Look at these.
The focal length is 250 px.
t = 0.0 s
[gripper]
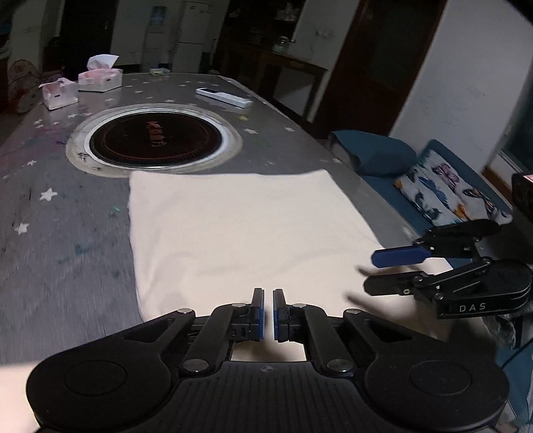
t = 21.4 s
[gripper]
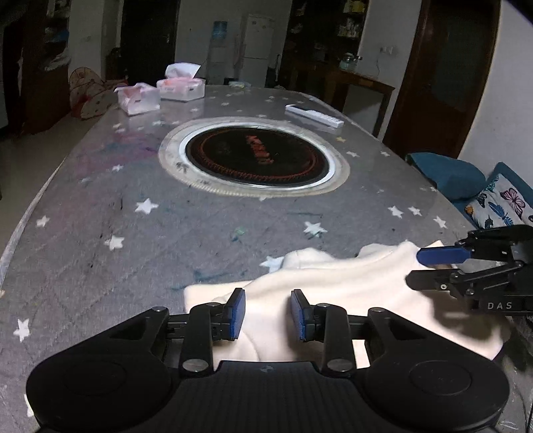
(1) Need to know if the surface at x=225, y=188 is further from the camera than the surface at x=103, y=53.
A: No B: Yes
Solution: A
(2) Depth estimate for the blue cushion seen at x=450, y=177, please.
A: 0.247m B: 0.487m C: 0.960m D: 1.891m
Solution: C
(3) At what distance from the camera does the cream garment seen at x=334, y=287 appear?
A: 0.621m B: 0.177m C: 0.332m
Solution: B
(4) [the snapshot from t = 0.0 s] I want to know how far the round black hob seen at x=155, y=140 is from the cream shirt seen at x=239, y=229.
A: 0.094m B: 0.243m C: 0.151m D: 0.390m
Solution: B
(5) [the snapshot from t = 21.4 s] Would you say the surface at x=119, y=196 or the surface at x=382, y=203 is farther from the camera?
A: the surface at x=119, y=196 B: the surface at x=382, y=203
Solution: B
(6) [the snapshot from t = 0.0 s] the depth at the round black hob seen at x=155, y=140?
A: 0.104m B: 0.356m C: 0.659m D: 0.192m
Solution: B
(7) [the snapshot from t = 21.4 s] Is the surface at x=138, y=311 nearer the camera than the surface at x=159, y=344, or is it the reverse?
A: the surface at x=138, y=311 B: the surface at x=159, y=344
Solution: B
